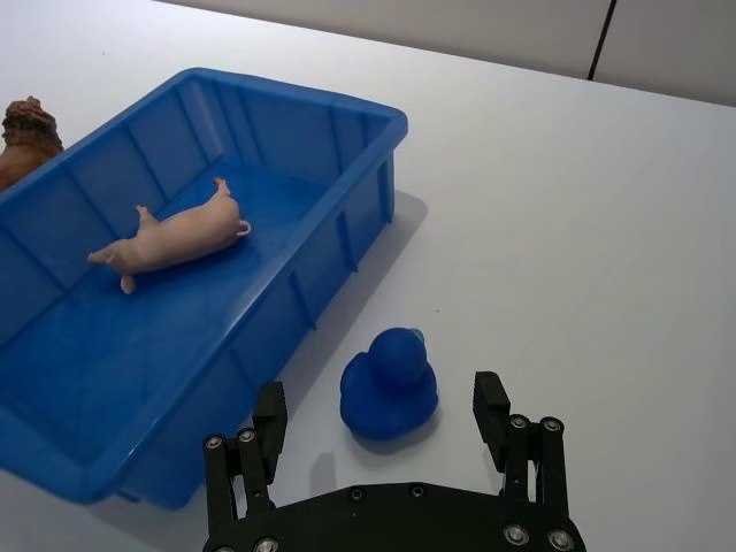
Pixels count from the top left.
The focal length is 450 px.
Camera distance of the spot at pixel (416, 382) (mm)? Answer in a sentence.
Relative to the camera, the spot at pixel (416, 382) sits at a depth of 200 mm.
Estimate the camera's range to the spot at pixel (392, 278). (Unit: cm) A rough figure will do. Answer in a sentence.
Along the camera's viewing axis, the spot at pixel (392, 278) is 28 cm out.
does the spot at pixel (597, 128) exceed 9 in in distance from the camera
yes
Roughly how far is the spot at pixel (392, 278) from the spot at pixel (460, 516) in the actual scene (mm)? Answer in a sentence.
The spot at pixel (392, 278) and the spot at pixel (460, 516) are 182 mm apart.
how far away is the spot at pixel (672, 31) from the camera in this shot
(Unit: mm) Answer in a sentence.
The camera sees the spot at pixel (672, 31) at a depth of 362 mm.
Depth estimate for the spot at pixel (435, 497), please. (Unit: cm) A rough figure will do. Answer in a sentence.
The z-distance from the camera to the spot at pixel (435, 497) is 11 cm.
